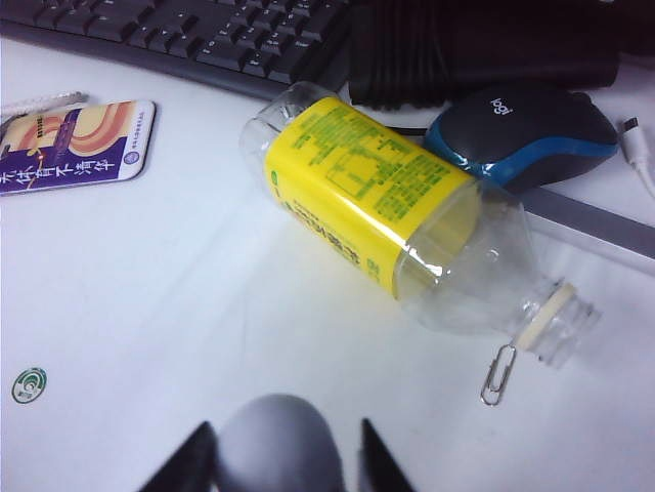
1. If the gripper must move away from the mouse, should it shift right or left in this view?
Left
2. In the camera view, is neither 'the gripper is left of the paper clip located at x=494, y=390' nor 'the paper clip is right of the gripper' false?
Yes
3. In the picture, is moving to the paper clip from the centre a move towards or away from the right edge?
Towards
